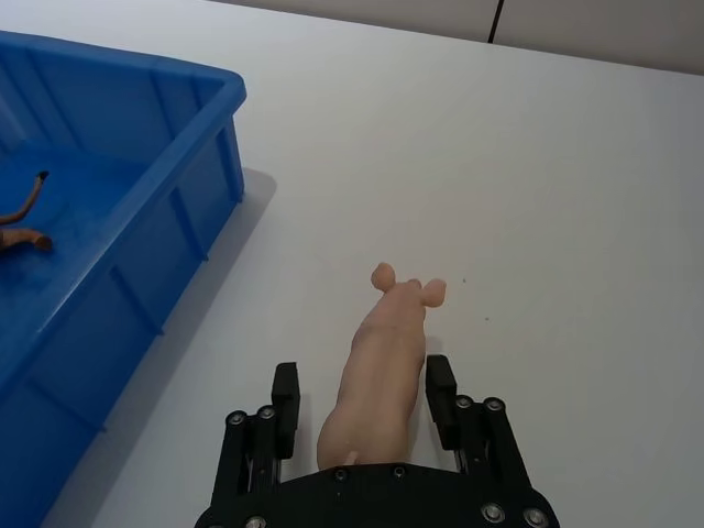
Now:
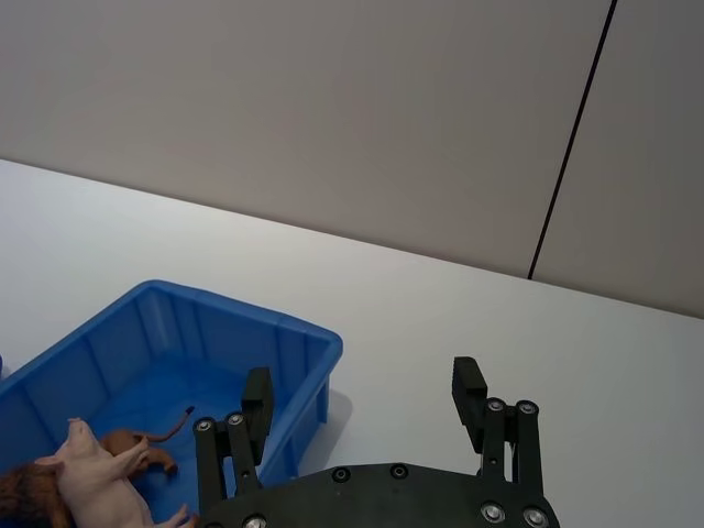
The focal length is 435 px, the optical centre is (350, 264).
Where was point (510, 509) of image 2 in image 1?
on the gripper
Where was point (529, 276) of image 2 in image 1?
[489, 40]
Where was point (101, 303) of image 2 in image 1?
out of view
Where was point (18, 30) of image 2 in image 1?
out of view
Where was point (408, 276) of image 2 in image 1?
[342, 46]
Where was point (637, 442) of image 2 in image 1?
[607, 196]
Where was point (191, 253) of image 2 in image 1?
[54, 34]
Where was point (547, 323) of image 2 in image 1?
[509, 87]
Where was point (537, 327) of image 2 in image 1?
[498, 91]
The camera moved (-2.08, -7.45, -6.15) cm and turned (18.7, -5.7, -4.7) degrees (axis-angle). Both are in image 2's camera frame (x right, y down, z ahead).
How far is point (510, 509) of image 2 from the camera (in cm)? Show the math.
Match in image 1: it moves with the camera, so can't triangulate
Estimated depth ≈ 10.2 cm
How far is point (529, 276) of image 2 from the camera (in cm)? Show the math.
Match in image 1: (489, 40)
Lens distortion: small
Corrected for the turn = (489, 40) rotated by (-18.7, 5.7, 4.7) degrees = (533, 206)
Shift in y = 206 − 276 = -70 px
Pixels from centre = 206 − 264 = -58 px
Depth = (focal length × move down − pixels from centre × move ahead) / shift = (435 × (-7.45) − (-58) × (-6.15)) / (-70) = (-3240.75 − 356.7) / (-70) = -3597.45 / (-70) = 51.4 cm
